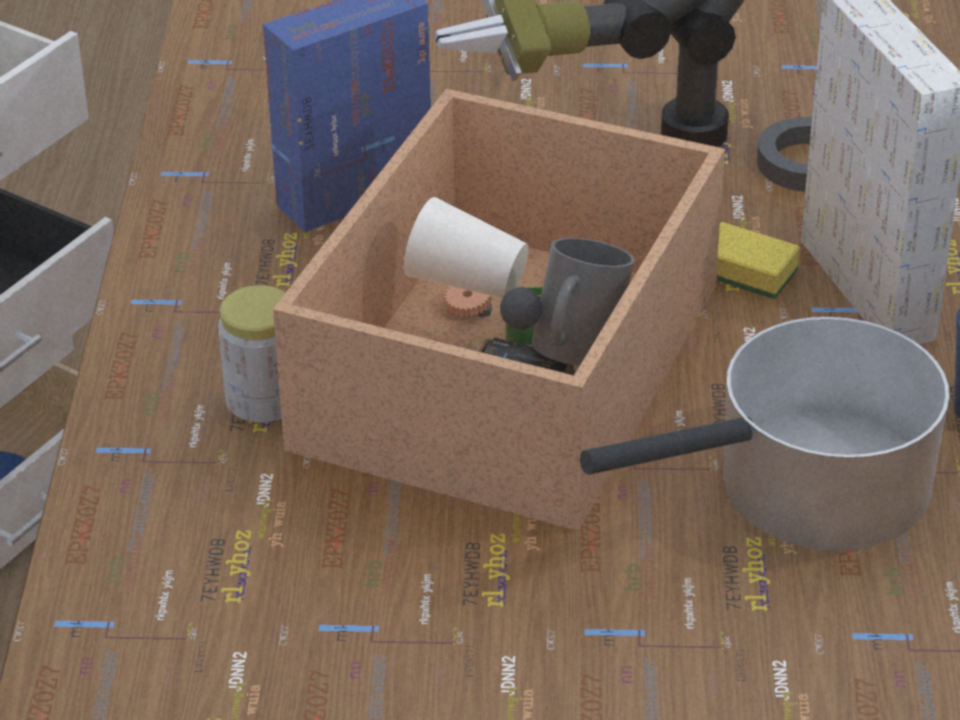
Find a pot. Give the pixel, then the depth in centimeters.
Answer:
[824, 411], 232.8 centimeters

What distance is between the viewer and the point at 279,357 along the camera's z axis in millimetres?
2225

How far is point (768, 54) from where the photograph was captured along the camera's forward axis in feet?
9.334

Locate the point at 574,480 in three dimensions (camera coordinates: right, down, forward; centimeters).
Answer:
(8.5, 10.8, 217.0)

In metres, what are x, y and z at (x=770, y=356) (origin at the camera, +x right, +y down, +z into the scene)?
(0.273, -0.003, 2.269)

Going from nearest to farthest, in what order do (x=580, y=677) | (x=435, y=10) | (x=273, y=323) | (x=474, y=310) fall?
1. (x=580, y=677)
2. (x=273, y=323)
3. (x=474, y=310)
4. (x=435, y=10)

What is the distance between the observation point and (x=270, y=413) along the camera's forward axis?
2.315 meters

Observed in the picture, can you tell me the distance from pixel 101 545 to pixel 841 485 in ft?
2.198

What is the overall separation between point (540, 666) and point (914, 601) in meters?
0.341

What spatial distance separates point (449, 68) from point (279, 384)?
0.703 metres

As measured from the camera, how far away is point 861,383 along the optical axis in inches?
90.43

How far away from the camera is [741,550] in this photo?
85.97 inches

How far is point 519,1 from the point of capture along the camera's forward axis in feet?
8.330

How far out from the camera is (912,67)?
7.385 ft

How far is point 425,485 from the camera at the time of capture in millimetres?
2250

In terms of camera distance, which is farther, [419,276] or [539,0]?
[539,0]

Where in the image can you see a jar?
(250,353)

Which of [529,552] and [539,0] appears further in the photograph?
[539,0]

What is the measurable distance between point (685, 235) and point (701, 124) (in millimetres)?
378
